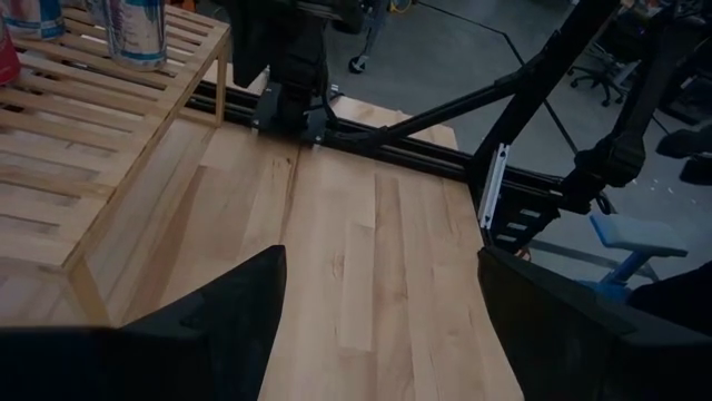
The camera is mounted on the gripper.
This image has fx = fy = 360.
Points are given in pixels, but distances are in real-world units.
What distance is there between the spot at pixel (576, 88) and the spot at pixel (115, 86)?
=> The distance separating the spot at pixel (576, 88) and the spot at pixel (115, 86) is roughly 4846 mm.
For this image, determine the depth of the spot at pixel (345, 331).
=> The spot at pixel (345, 331) has a depth from the camera of 434 mm.
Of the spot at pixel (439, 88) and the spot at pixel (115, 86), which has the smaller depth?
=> Between the spot at pixel (439, 88) and the spot at pixel (115, 86), the one that comes first in depth is the spot at pixel (115, 86).
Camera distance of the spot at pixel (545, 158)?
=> The spot at pixel (545, 158) is at a depth of 2778 mm.
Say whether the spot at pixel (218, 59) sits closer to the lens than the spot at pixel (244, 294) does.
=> Nope
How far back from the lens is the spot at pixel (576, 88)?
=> The distance from the camera to the spot at pixel (576, 88) is 4134 mm.
